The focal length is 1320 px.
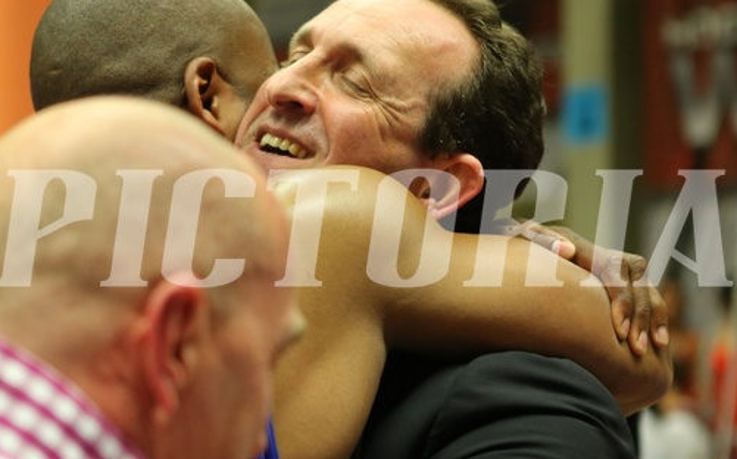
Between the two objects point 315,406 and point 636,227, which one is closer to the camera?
point 315,406

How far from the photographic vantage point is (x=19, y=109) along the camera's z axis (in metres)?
4.48

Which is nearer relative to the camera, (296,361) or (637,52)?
(296,361)

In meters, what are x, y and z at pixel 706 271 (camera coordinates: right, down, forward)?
(1.92, 0.24, 7.43)

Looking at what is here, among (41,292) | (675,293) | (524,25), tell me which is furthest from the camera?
(524,25)

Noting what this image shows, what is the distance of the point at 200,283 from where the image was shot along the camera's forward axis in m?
0.92

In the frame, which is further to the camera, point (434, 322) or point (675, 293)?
point (675, 293)

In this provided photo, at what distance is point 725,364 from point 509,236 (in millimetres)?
5264

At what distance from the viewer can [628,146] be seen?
7.39m

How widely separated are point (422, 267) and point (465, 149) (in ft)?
1.31

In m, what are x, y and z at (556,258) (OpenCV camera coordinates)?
(0.24, 0.04, 1.67)

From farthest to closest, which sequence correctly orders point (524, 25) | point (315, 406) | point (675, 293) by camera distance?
point (524, 25), point (675, 293), point (315, 406)

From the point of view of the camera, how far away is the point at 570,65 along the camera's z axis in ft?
24.1

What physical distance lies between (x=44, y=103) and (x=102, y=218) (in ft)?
3.39

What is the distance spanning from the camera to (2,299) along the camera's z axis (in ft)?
2.96

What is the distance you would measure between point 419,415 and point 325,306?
0.19 m

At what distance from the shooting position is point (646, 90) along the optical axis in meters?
7.64

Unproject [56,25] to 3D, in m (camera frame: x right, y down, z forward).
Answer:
(-0.45, -0.29, 1.91)

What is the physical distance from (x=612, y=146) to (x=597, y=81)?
0.37 meters

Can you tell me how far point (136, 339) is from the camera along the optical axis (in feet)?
2.92

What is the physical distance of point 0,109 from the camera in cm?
449

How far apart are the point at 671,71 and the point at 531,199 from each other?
2213 mm

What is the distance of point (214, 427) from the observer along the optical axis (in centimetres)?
94
